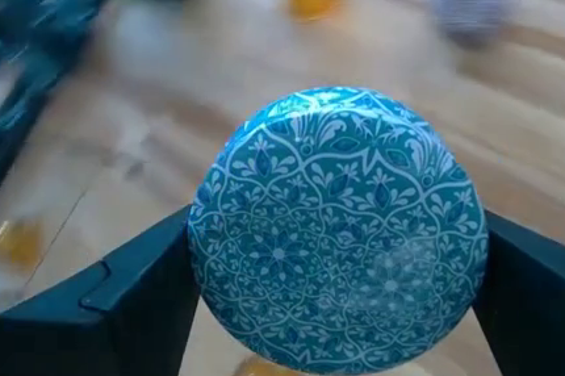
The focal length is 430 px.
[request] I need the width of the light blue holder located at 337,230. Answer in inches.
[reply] Roughly 2.3 inches.
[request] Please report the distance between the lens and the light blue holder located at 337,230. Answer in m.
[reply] Roughly 0.082 metres.
